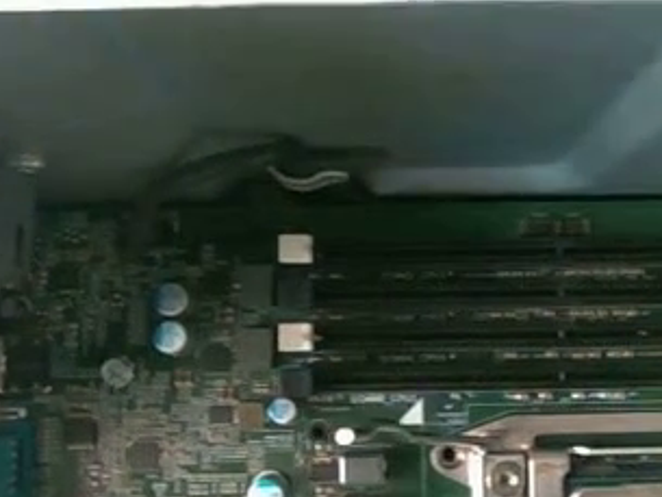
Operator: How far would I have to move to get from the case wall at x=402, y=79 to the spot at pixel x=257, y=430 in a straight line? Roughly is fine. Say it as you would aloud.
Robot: one hundred five millimetres
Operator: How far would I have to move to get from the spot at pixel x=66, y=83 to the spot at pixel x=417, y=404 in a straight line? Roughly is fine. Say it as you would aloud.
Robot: one hundred fifteen millimetres
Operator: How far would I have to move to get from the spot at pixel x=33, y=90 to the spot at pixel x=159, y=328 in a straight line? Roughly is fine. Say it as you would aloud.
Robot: eighty-two millimetres
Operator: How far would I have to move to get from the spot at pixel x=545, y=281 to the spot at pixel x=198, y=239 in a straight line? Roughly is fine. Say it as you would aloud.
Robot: eighty-seven millimetres
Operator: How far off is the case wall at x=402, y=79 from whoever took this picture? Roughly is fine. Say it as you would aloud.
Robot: one hundred forty-one millimetres
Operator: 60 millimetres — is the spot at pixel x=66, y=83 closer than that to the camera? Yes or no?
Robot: no
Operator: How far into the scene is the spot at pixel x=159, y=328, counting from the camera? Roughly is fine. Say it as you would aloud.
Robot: two hundred eight millimetres
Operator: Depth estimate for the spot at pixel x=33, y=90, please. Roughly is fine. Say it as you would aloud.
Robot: one hundred thirty-nine millimetres
